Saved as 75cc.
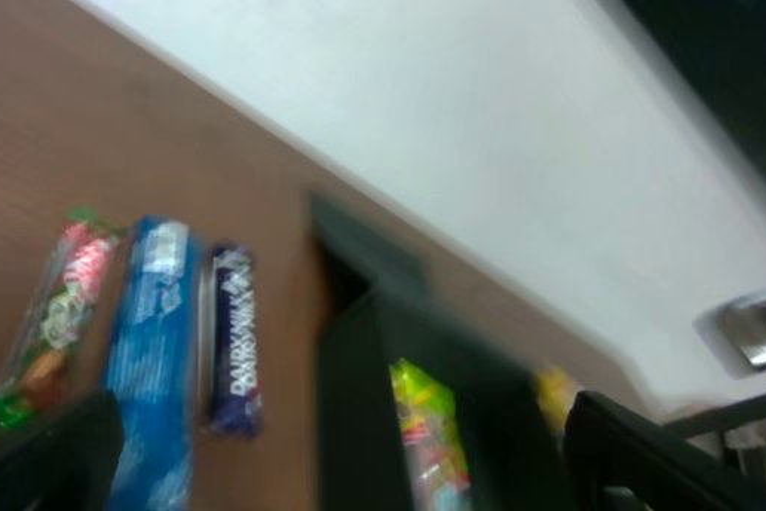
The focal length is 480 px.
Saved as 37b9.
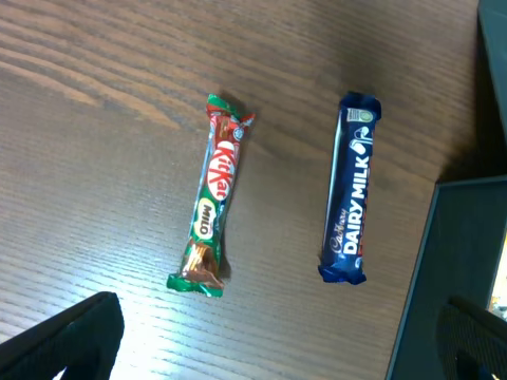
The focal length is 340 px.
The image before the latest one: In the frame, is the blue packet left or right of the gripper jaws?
Left.
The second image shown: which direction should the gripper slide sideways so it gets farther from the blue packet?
Left.
